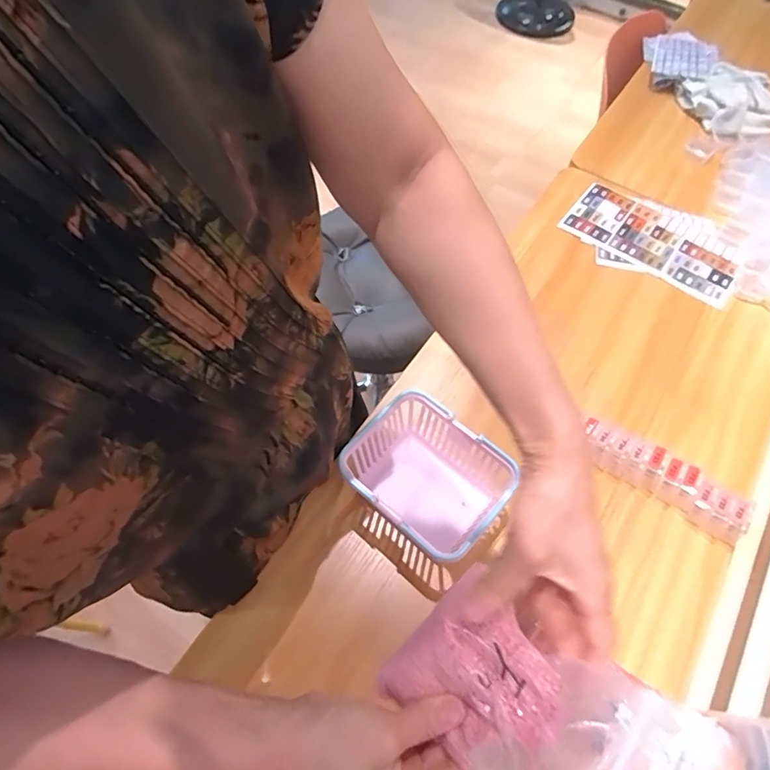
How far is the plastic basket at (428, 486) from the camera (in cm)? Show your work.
Edges: (366, 421), (490, 525)
Physical size ≈ 17.4 cm
Size in the image = √((490 - 366)² + (525 - 421)²) = 162 px
Focal length ≈ 500 px
Distance from the camera = focal length · physical size / size in the image = 500 · 17.4 / 162 = 53.7 cm
